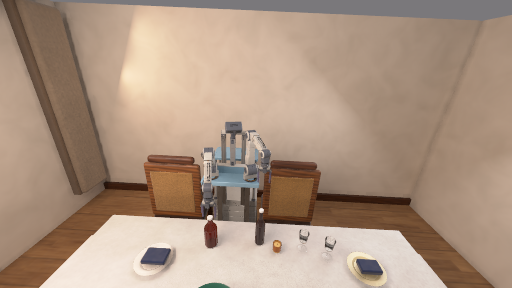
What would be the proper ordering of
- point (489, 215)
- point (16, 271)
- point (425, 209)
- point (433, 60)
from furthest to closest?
point (425, 209), point (433, 60), point (489, 215), point (16, 271)

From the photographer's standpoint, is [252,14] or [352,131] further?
[352,131]

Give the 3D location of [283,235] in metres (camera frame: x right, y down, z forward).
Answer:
(0.236, 0.784, 1.677)

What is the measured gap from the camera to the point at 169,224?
1734 millimetres

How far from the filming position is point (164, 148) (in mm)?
3098

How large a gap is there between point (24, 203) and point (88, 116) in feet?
4.054

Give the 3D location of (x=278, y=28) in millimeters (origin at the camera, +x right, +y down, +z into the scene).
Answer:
(280, -1435, 2431)

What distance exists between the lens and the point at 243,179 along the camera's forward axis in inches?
72.73

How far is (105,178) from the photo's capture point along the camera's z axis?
125.31 inches

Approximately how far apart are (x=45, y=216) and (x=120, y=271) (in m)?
2.016

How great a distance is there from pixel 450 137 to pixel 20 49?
527.3cm

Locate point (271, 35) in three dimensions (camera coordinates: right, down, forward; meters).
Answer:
(0.195, -1.366, 2.462)

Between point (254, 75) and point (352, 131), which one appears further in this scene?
point (352, 131)

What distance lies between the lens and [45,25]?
7.171ft

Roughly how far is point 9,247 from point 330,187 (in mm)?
4075

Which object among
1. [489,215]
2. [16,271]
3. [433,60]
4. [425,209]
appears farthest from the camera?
[425,209]

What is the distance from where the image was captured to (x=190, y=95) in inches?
109.18

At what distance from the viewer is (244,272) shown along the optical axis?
1.365 meters

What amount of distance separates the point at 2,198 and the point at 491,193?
5.212m

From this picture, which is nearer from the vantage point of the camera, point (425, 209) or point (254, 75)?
point (254, 75)

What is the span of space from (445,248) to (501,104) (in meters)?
1.840

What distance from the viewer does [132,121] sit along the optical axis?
2945 mm

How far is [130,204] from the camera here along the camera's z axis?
3036 mm
